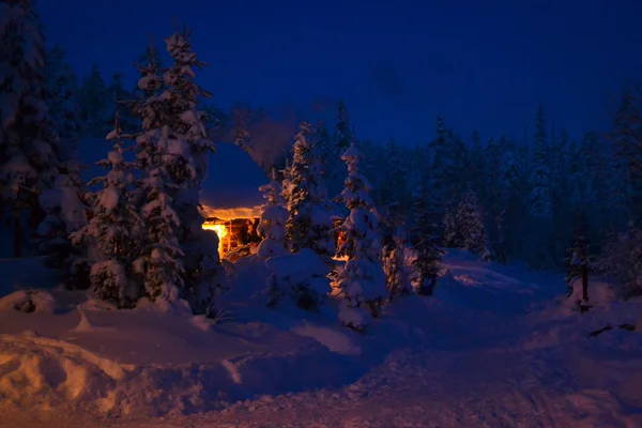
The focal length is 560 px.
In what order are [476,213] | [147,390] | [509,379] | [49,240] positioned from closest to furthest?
[147,390], [509,379], [49,240], [476,213]

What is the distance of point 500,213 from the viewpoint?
63.4 metres

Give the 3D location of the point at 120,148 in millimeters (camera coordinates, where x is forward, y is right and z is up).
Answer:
(13773, -4898, 1606)

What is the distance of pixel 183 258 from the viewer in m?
14.7

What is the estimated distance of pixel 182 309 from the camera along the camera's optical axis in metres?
13.2

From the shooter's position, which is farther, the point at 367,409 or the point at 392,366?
the point at 392,366

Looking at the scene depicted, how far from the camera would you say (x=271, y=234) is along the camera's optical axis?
23500 millimetres

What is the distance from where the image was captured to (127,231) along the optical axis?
1344cm

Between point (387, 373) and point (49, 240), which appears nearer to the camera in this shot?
point (387, 373)

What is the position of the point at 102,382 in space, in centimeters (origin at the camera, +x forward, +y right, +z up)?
(920, -357, -275)

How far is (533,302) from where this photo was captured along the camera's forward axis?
38000 millimetres

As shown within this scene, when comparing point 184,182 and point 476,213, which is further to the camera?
point 476,213

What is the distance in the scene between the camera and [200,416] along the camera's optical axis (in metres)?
8.48

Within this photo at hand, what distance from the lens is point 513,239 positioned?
6856cm

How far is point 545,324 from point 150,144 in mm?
18492

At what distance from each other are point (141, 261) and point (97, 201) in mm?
1789

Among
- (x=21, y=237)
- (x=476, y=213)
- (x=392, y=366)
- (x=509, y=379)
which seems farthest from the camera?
(x=476, y=213)

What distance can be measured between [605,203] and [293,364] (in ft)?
212

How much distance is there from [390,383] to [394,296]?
588 inches

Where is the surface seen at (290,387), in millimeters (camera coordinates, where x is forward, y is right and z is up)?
(10773, -582, -3320)

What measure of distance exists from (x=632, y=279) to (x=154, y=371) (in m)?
21.8

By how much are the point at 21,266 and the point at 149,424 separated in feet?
40.4

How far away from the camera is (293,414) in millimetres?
8742
